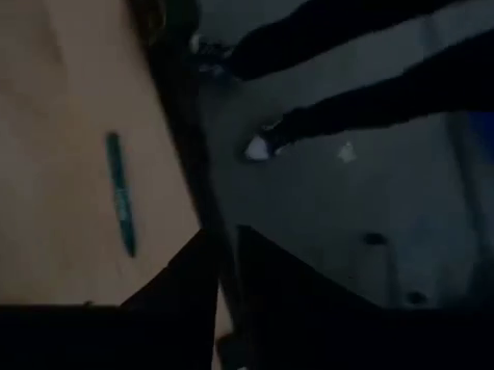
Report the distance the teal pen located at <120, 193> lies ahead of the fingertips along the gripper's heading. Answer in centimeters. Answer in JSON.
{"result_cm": 13.7}

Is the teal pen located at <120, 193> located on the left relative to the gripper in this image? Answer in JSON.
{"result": true}

